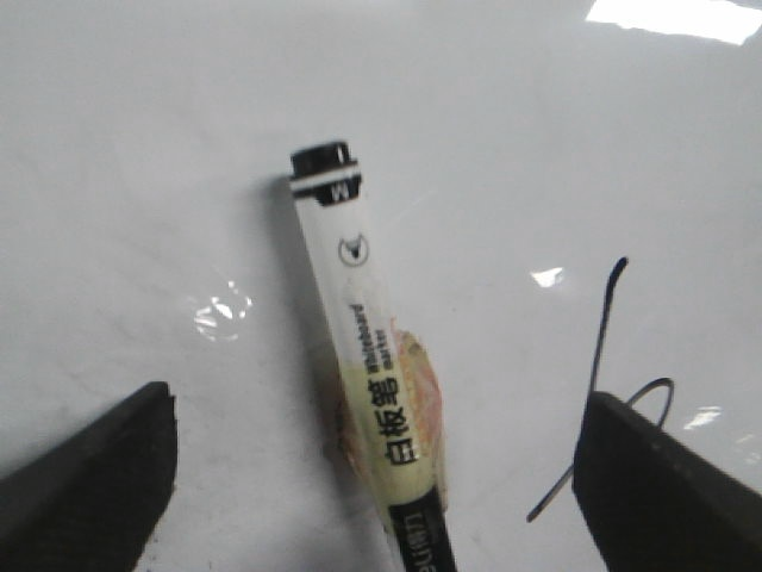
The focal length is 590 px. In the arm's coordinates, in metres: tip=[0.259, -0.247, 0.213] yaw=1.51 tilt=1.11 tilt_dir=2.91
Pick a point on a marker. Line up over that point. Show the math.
Marker: at (387, 375)
Spot straight below the gripper: (318, 504)
Error right in the picture ~ 0.004 m
Error up in the picture ~ 0.016 m
Picture right, in the arm's axes = (cos(yaw), sin(yaw)) = (cos(1.51), sin(1.51)) = (0.061, 0.998)
Picture up, in the arm's axes = (-sin(yaw), cos(yaw)) = (-0.998, 0.061)
Move = error right * picture right + error up * picture up = 0.004 * (0.061, 0.998) + 0.016 * (-0.998, 0.061) = (-0.016, 0.005) m
Target = tip + move = (0.259, -0.247) + (-0.016, 0.005) = (0.243, -0.242) m
Length of the move = sqrt((-0.016)**2 + 0.005**2) = 0.017 m
Lined up to begin with (within 0.02 m)? 0.017 < 0.02, so yes
